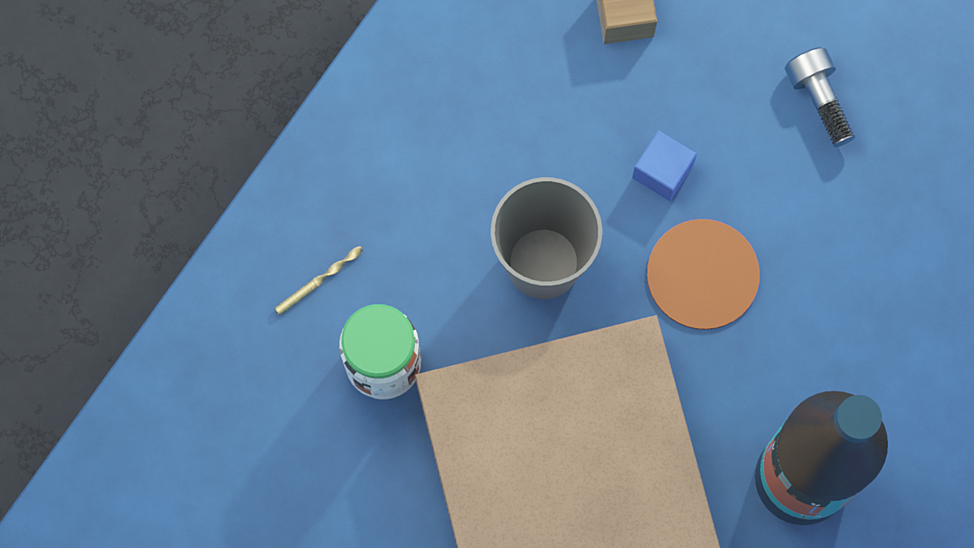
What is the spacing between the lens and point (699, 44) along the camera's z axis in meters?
1.96

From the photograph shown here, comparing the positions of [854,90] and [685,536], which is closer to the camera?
[685,536]

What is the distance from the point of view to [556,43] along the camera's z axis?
1.96 m

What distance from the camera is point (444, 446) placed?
5.964 ft

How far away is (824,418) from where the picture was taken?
1.65 m

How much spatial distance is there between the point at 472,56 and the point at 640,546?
43.9cm

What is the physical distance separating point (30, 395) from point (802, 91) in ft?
4.01

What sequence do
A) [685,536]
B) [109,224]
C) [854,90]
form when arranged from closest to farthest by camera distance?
[685,536]
[854,90]
[109,224]

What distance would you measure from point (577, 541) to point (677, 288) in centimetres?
23.6

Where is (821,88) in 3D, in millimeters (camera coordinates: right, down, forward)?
(273, -151, 1917)

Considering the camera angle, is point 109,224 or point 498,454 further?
point 109,224

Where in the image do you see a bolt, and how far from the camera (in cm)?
(820,91), 191.7 cm

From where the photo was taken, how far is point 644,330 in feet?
6.03

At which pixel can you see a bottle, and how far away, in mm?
[822,457], 1654 mm

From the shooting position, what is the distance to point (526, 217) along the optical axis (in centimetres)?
188.0

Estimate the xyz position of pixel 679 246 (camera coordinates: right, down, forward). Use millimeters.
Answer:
(157, -22, 1913)

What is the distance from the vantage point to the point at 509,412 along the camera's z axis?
71.80 inches

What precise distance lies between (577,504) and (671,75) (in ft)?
1.25

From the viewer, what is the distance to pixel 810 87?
6.306 feet
